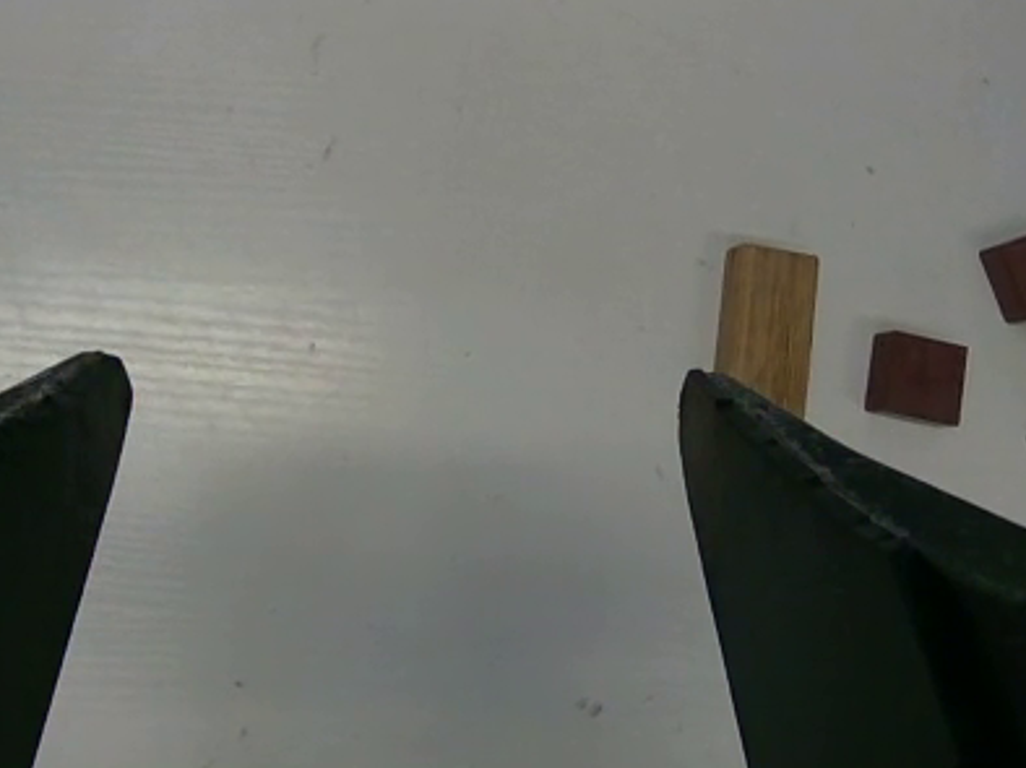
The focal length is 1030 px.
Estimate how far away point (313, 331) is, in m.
0.35
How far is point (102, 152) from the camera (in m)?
0.35
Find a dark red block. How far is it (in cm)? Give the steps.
Pixel: (915, 381)
Endpoints: (871, 371), (964, 384)
Apparent size = √((964 - 871)² + (384 - 371)²) = 94 px
Physical size ≈ 3.3 cm
Distance = focal length · physical size / apparent size = 1030 · 3.3 / 94 = 36.2 cm
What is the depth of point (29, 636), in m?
0.12
